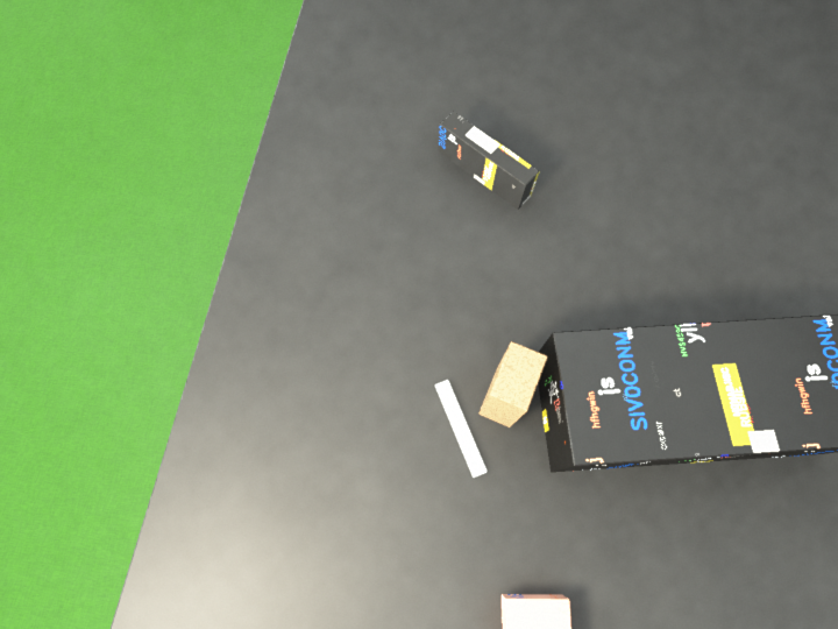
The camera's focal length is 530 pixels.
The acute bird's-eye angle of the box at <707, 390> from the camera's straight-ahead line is 88 deg.
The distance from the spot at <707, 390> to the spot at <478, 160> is 27 centimetres.
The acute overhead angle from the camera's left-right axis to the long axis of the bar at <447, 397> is 68 deg.
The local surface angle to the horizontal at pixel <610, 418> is 0 deg.
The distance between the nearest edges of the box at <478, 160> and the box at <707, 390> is 15 centimetres.
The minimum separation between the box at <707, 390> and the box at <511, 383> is 1 centimetre.
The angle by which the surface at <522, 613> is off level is 0 deg.
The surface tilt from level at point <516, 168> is 1 deg.
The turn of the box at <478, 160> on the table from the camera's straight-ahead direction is 47 deg.
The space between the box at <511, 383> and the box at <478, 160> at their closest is 16 centimetres.
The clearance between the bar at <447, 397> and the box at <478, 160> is 18 centimetres.
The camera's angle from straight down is 20 deg.
